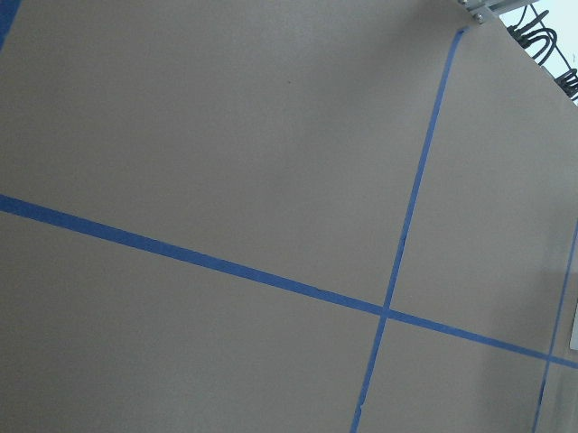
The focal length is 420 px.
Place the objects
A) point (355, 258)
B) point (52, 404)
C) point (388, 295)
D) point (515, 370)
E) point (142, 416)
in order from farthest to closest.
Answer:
point (515, 370), point (388, 295), point (355, 258), point (142, 416), point (52, 404)

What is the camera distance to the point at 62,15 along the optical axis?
0.918 feet

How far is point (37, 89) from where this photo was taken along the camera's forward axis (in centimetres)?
27.4

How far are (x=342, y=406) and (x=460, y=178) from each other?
0.30 m

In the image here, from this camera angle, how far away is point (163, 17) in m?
0.32

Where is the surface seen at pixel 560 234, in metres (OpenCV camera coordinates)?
(0.430, 0.026, 0.665)

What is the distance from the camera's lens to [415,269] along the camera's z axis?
19.00 inches

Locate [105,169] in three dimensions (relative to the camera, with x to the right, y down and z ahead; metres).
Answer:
(-0.131, -0.036, 0.299)

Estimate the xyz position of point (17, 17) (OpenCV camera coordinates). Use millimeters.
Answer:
(-174, -129, 266)

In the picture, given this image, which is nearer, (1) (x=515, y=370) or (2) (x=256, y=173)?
(2) (x=256, y=173)

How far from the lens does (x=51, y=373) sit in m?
0.29

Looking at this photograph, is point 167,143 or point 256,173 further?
point 256,173

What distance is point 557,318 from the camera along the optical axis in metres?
0.67

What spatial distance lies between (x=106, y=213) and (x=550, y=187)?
0.63 m

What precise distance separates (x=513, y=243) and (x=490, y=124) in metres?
0.17

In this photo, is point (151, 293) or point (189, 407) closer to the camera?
point (151, 293)

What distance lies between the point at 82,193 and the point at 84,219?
0.02m

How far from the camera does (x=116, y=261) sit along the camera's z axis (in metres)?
0.31

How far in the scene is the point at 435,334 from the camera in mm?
509

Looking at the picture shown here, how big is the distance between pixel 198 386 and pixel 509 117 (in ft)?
1.69

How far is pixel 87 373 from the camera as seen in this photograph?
299mm

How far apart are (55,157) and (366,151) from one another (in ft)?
0.92

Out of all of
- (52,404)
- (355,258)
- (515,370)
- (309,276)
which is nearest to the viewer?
(52,404)
